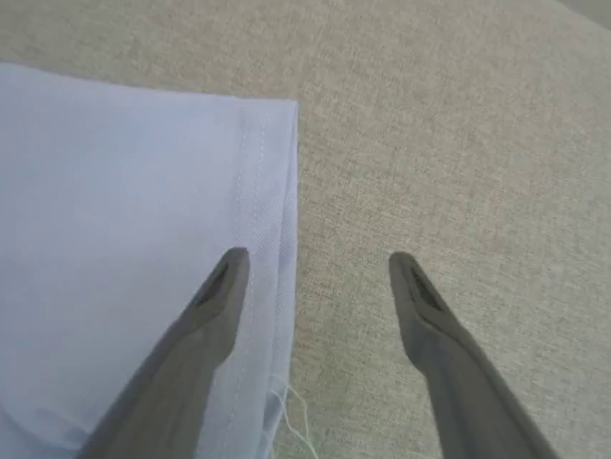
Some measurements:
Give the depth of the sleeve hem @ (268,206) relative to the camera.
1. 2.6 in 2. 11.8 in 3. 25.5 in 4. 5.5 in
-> 4.
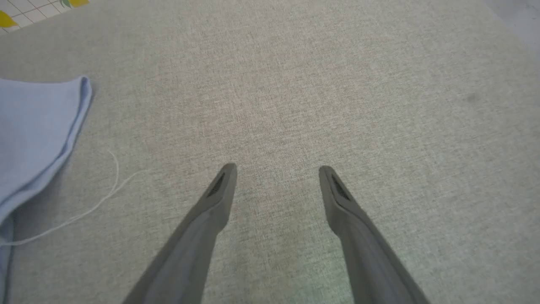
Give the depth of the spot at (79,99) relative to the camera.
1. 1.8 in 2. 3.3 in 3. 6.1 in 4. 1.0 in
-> 3.
